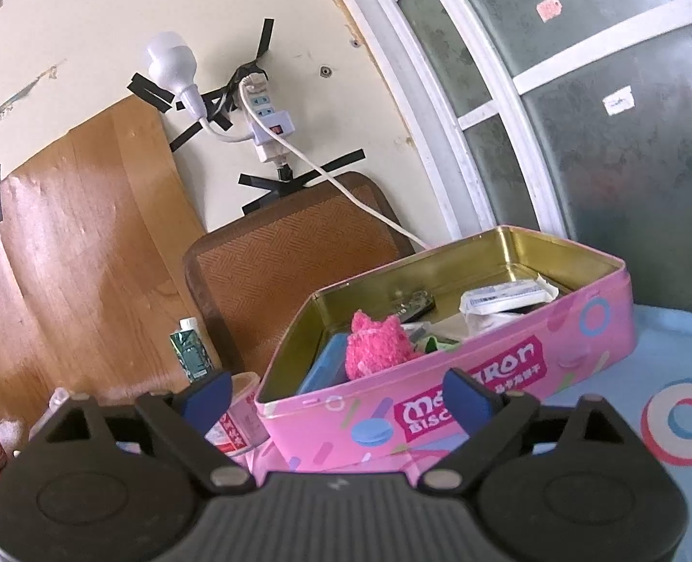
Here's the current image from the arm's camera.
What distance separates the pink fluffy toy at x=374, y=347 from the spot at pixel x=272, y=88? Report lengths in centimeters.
51.3 centimeters.
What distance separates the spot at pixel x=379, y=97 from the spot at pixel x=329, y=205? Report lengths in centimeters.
24.0 centimeters.
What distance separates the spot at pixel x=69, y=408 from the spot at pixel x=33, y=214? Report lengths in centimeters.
66.6 centimeters.
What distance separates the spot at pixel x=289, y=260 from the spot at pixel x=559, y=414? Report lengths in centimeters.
51.7 centimeters.
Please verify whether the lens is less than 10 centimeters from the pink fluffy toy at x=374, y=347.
No.
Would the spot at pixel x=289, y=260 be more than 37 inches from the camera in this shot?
No.
